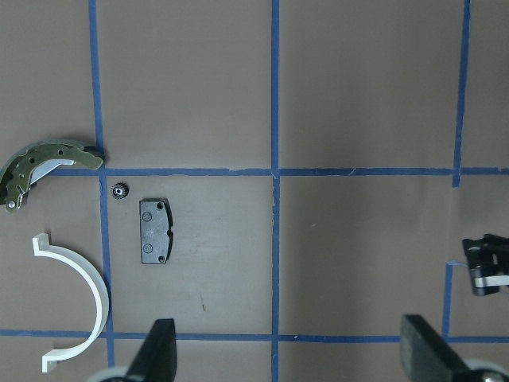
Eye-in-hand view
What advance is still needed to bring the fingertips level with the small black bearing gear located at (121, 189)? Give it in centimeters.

35

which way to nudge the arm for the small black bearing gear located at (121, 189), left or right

left

